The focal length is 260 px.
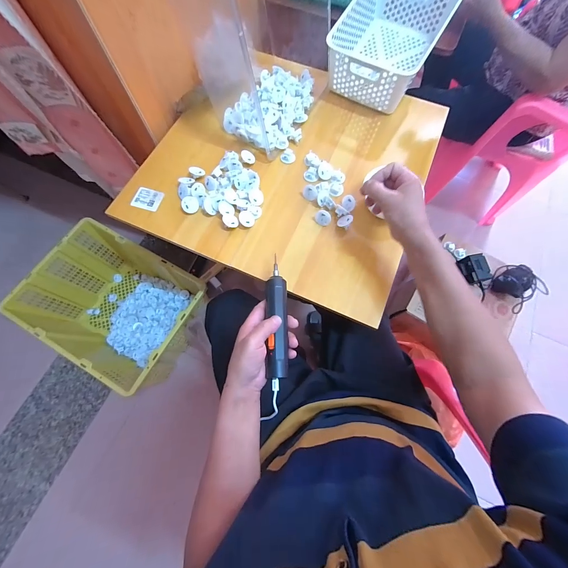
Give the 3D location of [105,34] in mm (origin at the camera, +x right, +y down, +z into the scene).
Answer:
(-300, -419, 432)

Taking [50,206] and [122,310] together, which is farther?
[50,206]

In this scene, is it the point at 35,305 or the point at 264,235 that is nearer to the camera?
the point at 264,235

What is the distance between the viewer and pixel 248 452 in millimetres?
345

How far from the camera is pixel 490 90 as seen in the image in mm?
748

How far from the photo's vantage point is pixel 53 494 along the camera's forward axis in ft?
2.496

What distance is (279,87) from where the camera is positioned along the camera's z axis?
62.7cm

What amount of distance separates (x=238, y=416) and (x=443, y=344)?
0.992 feet

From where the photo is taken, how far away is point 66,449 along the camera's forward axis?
31.69 inches

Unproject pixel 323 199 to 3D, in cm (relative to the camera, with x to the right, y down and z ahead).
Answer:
(8.2, -17.4, 52.8)

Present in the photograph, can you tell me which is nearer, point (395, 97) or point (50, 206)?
point (395, 97)

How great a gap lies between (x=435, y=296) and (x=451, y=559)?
0.907 ft

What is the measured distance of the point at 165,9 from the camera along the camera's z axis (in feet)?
1.682

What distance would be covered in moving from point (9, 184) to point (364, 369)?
152.0cm

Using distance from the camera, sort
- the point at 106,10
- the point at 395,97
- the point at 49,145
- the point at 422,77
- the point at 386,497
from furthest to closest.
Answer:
the point at 422,77, the point at 49,145, the point at 395,97, the point at 106,10, the point at 386,497

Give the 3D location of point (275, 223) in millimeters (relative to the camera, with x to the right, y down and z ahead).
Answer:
(-17, -124, 531)

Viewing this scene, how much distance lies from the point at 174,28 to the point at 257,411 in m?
0.775

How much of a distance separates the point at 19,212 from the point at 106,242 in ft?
2.115

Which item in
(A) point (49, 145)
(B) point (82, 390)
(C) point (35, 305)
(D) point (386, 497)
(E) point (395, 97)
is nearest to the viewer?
(D) point (386, 497)

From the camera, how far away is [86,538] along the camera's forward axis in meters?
0.751

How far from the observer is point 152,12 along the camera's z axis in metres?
0.488

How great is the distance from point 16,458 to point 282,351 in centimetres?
102.3

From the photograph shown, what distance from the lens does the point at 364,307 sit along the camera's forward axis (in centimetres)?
47.8
